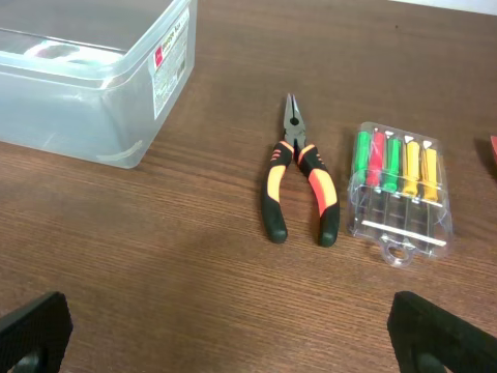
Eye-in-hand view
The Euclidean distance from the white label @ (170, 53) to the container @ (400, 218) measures 8.4 inches.
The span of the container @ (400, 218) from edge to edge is 2.9 inches.
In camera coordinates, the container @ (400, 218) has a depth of 9.5 inches.
